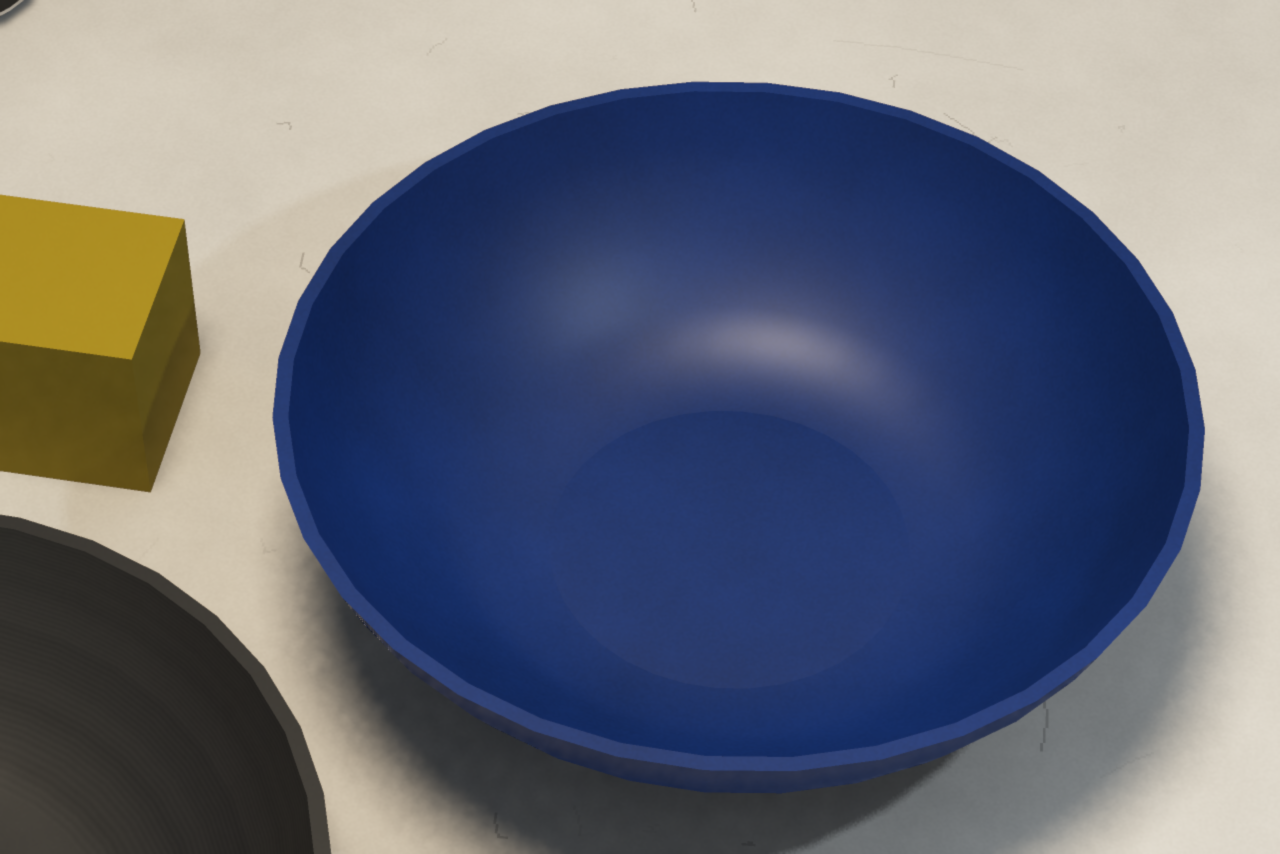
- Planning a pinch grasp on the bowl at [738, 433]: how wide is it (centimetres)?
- roughly 17.5 centimetres
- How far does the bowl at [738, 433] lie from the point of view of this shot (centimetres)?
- roughly 66.3 centimetres
